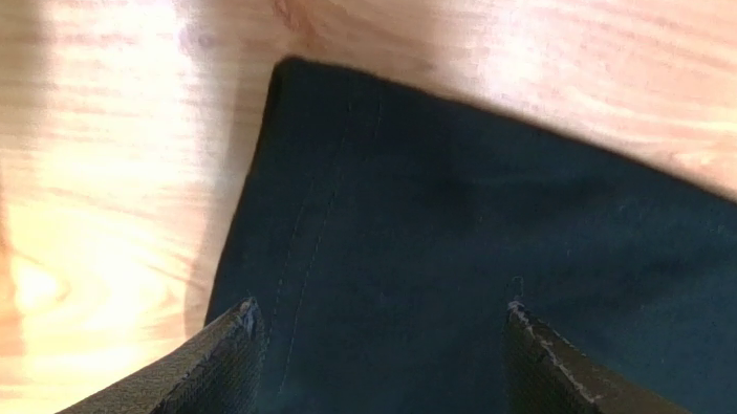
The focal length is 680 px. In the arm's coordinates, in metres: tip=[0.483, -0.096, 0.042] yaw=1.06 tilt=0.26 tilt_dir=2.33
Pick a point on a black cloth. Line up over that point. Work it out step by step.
Black cloth: pixel (428, 212)
Where the gripper would land: (372, 238)
Offset right in the picture ≈ 0.014 m
Offset up in the picture ≈ 0.008 m
Picture right, in the arm's axes = (cos(yaw), sin(yaw)) = (cos(1.06), sin(1.06)) = (0.489, 0.872)
Picture up, in the arm's axes = (-sin(yaw), cos(yaw)) = (-0.872, 0.489)
Move = offset right * picture right + offset up * picture up = 0.014 * (0.489, 0.872) + 0.008 * (-0.872, 0.489) = (0.000, 0.016) m
Goal = tip + move = (0.483, -0.096) + (0.000, 0.016) = (0.483, -0.080) m
Distance to move = sqrt(0.000^2 + 0.016^2) = 0.016 m
Already lined up (within 0.02 m)? 0.016 < 0.02, so yes
